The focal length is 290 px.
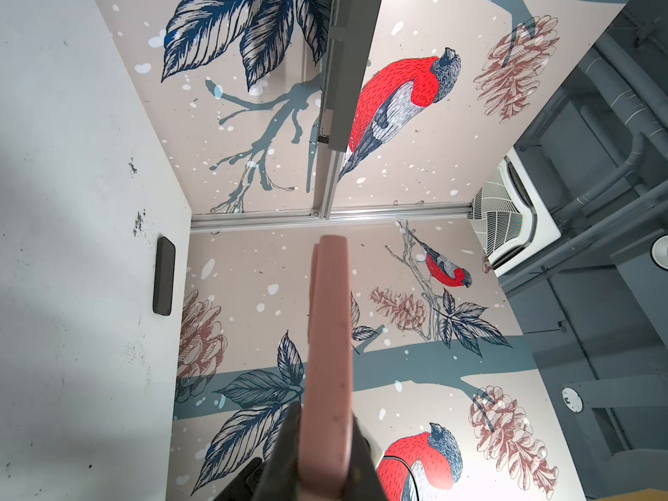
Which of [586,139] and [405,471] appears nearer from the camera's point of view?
[405,471]

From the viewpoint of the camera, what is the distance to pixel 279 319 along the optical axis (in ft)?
2.66

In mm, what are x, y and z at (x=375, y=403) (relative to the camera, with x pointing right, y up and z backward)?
(102, -357, -748)

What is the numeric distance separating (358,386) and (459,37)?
2.483ft

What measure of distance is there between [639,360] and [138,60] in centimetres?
339.8

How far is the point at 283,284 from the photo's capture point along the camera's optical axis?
0.86m

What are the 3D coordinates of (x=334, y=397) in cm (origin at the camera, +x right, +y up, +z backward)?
(0.0, -3.0, -6.6)

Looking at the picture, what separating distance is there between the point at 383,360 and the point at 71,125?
76.6cm

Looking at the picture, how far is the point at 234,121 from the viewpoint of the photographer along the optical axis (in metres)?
0.65

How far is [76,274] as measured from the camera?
1.118ft

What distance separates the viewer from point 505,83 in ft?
2.29

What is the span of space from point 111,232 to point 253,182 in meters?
0.44

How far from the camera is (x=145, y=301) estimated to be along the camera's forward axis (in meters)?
0.53

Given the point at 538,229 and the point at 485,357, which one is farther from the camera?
the point at 538,229

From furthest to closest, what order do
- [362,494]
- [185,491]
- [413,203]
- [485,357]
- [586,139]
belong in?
[586,139] → [413,203] → [485,357] → [185,491] → [362,494]

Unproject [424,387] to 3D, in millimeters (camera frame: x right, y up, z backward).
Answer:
(230, -331, -778)

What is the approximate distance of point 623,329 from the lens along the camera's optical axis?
8.057 feet

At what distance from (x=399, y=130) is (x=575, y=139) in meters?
2.12

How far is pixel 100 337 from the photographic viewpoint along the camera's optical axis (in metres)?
0.39

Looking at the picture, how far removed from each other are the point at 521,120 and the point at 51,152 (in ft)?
3.18

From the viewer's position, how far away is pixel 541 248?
2174mm

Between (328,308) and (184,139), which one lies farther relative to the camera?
(184,139)

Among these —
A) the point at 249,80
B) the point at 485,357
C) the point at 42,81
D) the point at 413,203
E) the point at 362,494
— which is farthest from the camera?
the point at 413,203
